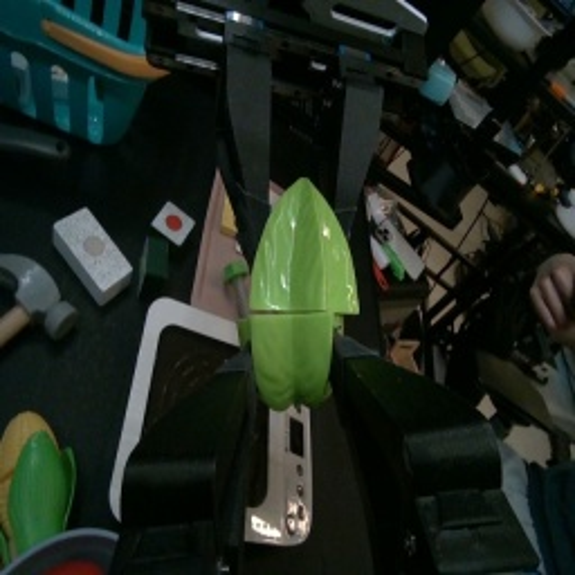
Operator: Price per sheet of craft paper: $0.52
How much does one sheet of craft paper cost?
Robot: $0.52 per sheet
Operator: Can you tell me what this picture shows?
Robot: A black gripper holds a shiny green object above a dark table scattered with things like a hammer, a toy corn cob, small blocks and a basket.
Operator: What is the direct line distance between the spot at (207, 122) and the point at (90, 252), in millimetres? Digits only.
Robot: 250
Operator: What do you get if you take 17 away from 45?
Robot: Taking 17 away from 45 leaves 28.
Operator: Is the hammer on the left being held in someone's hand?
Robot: No, it's lying down.
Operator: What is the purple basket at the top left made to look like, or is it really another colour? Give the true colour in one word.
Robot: Teal
